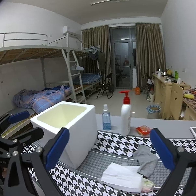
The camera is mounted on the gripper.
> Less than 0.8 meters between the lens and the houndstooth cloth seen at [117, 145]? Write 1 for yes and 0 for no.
1
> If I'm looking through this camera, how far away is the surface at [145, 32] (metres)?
2.84
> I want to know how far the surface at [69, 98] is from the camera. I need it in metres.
2.48
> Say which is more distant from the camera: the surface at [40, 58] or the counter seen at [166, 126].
surface at [40, 58]
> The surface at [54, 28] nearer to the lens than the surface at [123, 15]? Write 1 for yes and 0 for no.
1
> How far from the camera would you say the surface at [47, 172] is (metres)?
0.05
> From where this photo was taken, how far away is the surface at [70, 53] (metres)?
2.31
